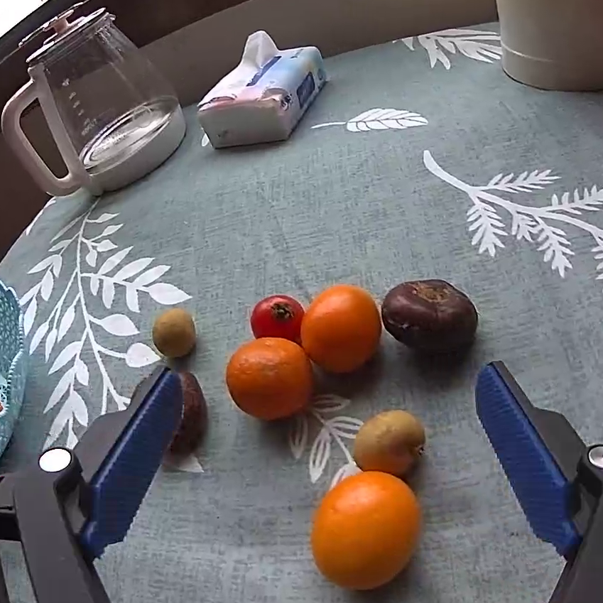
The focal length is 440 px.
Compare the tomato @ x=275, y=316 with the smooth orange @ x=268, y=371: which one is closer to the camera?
The smooth orange

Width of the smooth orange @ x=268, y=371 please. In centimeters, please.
~3.8cm

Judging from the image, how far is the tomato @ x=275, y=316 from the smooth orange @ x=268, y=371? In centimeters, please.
~3.6cm

